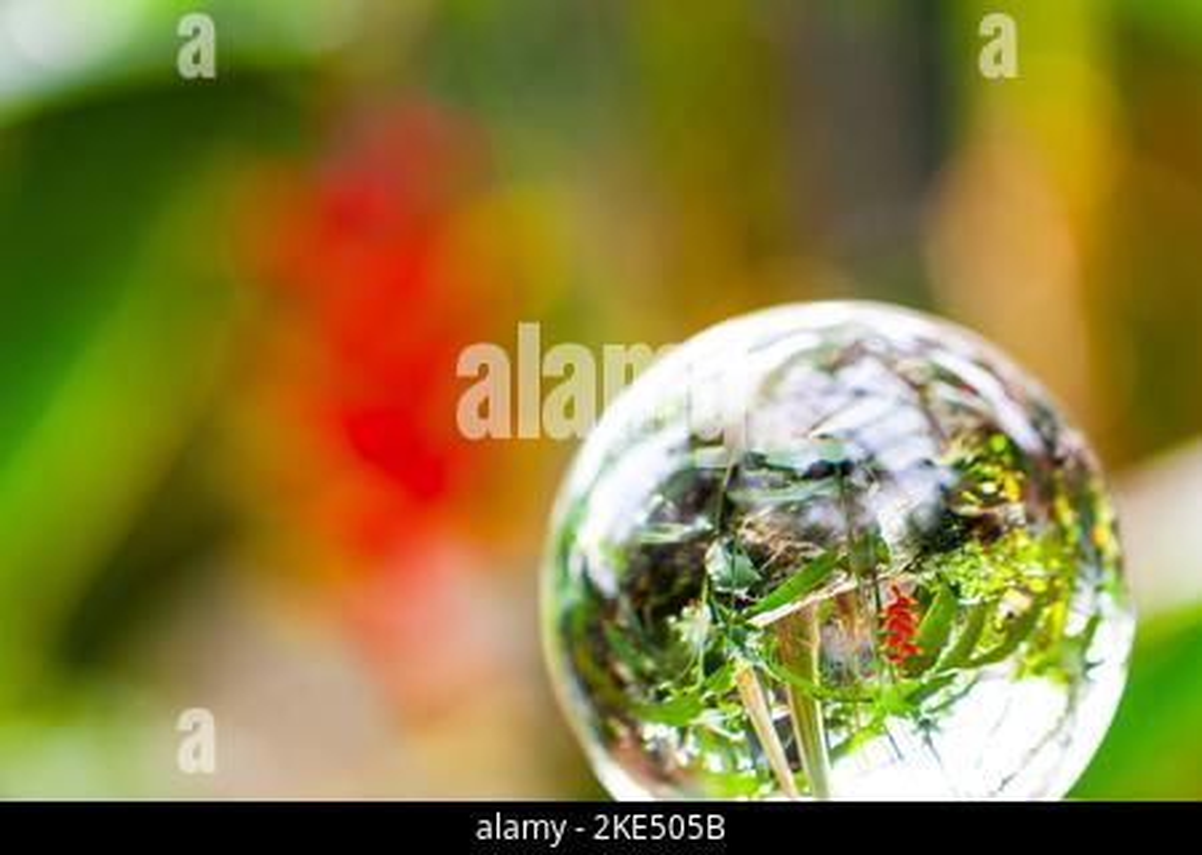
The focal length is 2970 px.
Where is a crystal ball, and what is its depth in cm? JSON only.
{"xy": [837, 570], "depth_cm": 40.6}
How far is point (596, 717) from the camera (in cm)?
43.4
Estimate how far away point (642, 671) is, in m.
0.422
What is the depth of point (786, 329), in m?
0.443
